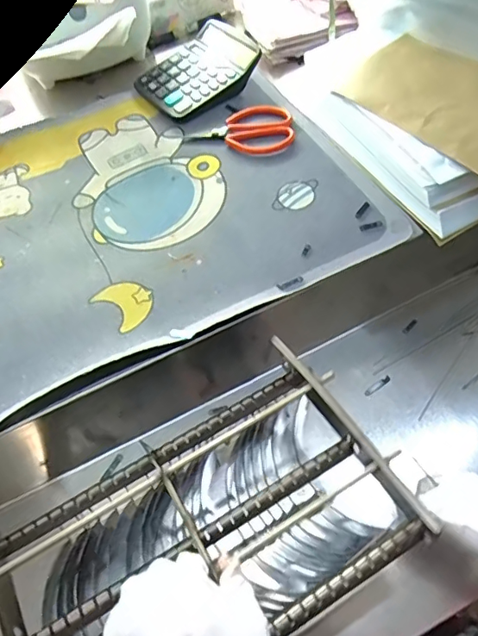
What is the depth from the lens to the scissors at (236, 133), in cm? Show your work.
Edge pixels: (183, 137), (295, 137)
True span across the line of sight ~ 13.2 cm
Apparent span = 295 - 183 = 112 px
Focal length ~ 510 px
Depth = focal length * true span / apparent span = 510 * 13.2 / 112 = 60.1 cm
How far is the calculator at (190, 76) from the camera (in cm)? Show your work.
Edge pixels: (157, 109), (247, 36)
True span across the line of sight ~ 14.9 cm
Apparent span = sqrt((247 - 157)**2 + (109 - 36)**2) = 116 px
Depth = focal length * true span / apparent span = 510 * 14.9 / 116 = 65.5 cm
